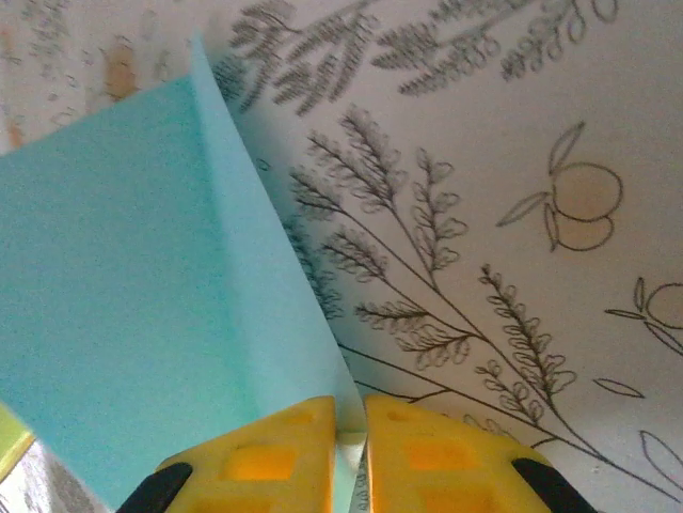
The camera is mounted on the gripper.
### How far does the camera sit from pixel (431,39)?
7.1 cm

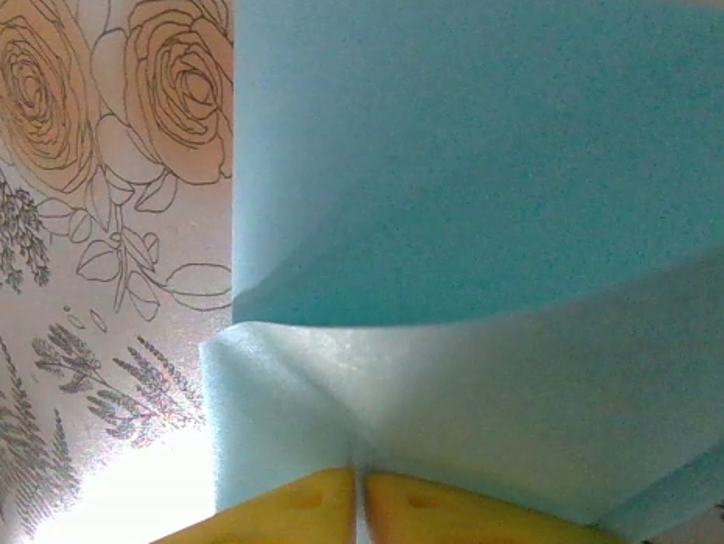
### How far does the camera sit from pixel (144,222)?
10.2 cm

